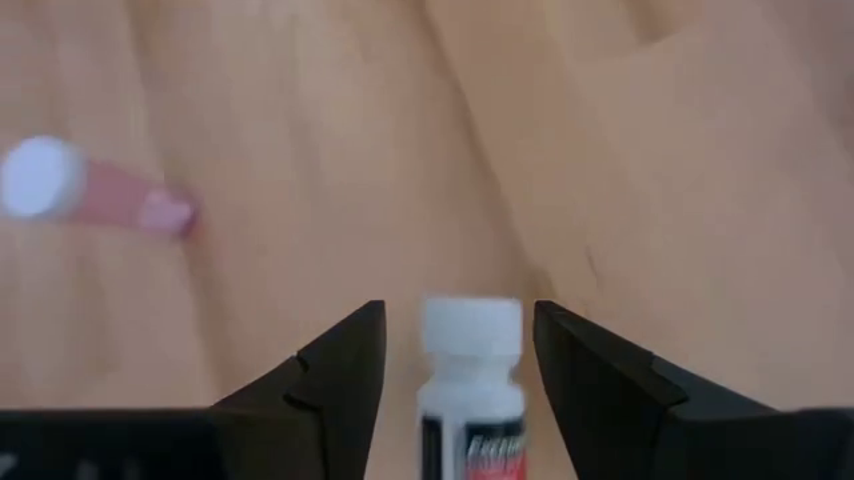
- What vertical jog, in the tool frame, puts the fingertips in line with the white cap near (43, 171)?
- Up 3.0 cm
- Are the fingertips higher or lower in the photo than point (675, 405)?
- Higher
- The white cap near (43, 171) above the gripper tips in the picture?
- Yes
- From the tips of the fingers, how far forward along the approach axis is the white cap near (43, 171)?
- 4.0 cm
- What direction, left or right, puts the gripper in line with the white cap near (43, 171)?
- Left
